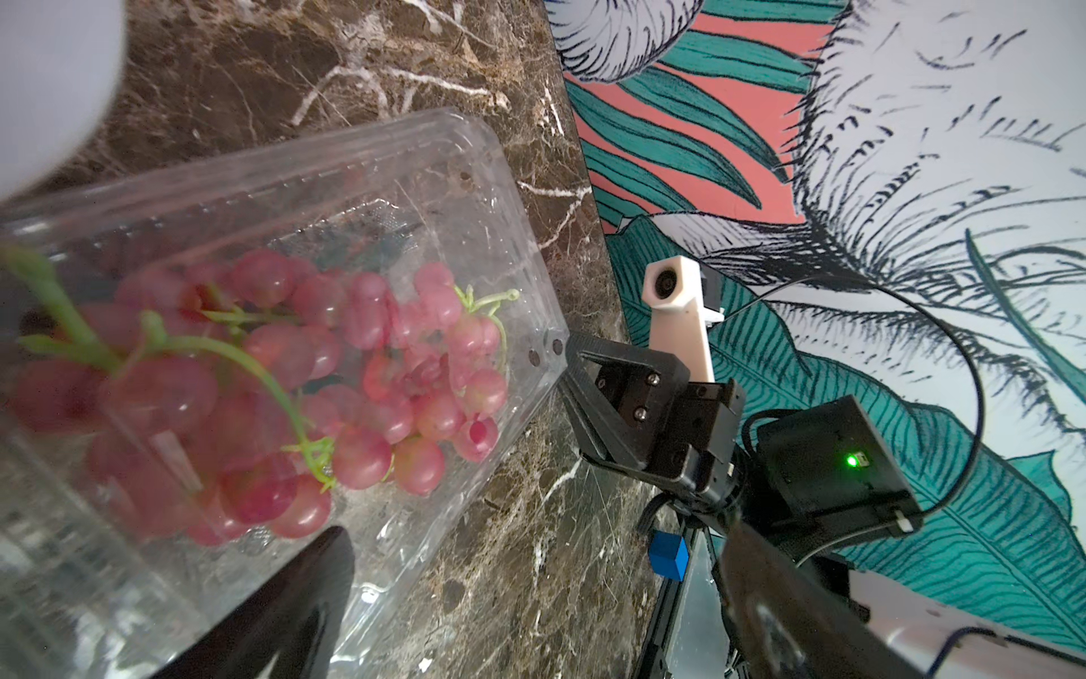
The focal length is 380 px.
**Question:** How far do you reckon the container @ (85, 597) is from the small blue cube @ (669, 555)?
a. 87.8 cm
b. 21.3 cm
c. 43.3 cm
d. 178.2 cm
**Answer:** c

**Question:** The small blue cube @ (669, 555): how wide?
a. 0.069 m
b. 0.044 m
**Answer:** b

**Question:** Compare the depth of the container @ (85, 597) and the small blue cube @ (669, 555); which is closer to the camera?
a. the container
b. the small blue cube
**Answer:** a

